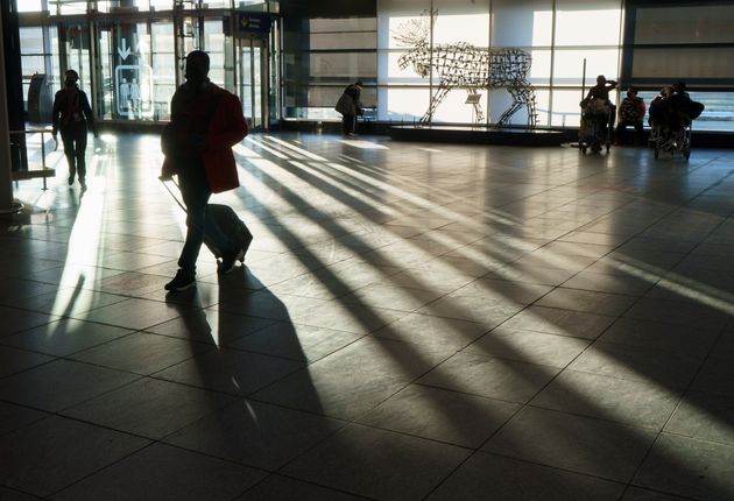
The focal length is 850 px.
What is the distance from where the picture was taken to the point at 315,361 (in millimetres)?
4621

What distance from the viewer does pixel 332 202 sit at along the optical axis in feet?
36.0

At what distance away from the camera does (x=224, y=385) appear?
14.0 ft

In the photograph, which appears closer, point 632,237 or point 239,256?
point 239,256

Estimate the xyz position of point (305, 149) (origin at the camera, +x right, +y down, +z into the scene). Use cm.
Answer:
(-140, -230, 1948)

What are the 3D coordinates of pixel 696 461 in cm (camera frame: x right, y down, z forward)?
(130, 84, 337)

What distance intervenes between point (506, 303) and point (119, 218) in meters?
5.18

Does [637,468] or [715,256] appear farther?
[715,256]

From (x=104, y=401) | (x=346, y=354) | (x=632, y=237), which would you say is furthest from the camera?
(x=632, y=237)

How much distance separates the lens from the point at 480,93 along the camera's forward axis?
2380 cm

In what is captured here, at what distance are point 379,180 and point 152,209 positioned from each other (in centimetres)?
431

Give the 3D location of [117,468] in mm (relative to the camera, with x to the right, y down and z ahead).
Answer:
(-974, 851, 3322)

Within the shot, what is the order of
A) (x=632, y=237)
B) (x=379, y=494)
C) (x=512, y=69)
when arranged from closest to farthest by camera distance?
(x=379, y=494) < (x=632, y=237) < (x=512, y=69)

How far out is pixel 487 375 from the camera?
4.41m

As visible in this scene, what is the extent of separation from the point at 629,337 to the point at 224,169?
2.97 m

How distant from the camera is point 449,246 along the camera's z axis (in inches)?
313

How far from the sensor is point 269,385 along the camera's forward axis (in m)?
4.26

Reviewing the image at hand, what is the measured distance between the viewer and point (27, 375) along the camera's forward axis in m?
4.38

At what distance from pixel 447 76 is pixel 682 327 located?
61.5 feet

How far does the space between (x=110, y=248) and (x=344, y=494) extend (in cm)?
523

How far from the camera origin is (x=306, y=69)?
2652cm

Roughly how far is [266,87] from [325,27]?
2.60 m

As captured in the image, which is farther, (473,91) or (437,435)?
(473,91)
